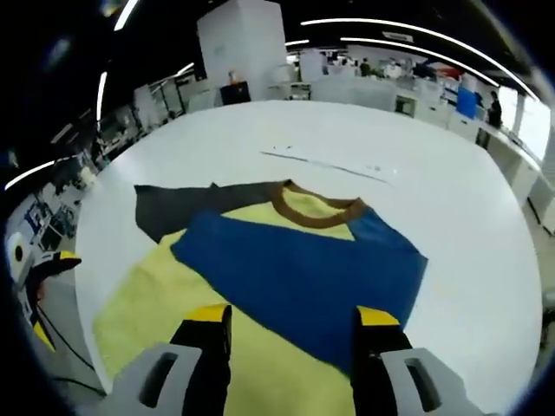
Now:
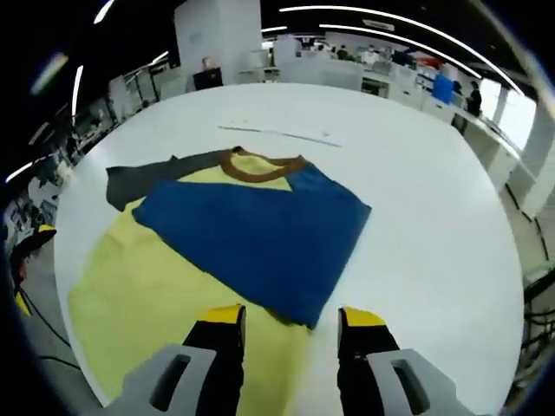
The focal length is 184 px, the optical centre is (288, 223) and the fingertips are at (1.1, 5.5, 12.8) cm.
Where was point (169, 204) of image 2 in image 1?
[215, 246]
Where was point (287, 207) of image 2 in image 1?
[351, 260]
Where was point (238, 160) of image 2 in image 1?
[292, 198]
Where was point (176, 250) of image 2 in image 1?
[223, 295]
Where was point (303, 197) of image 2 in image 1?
[368, 249]
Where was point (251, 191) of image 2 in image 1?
[311, 238]
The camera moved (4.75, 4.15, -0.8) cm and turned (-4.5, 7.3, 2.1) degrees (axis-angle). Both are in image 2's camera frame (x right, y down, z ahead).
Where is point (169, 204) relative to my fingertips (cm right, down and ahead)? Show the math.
Same point in image 1: (215, 246)
Lens distortion: too large to triangulate
Depth by eye ≈ 21.6 cm
Right of the camera ≈ -16.5 cm
Down from the camera ≈ -2.5 cm
Offset = (right, down, depth) − fingertips = (-16.5, -2.5, 21.6) − (1.1, 5.5, 12.8) = (-17.6, -8.0, 8.8) cm
Between the fingers? no
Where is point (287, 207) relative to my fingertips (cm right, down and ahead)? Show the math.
Same point in image 1: (351, 260)
Lens distortion: too large to triangulate
Depth by eye ≈ 20.7 cm
Right of the camera = (x − centre x) × depth ÷ focal length = (287 − 288) × 20.7 ÷ 184 = -0.1 cm
Down from the camera = (y − centre y) × depth ÷ focal length = (207 − 223) × 20.7 ÷ 184 = -1.8 cm
Offset = (right, down, depth) − fingertips = (-0.1, -1.8, 20.7) − (1.1, 5.5, 12.8) = (-1.2, -7.3, 7.9) cm
Between the fingers? no
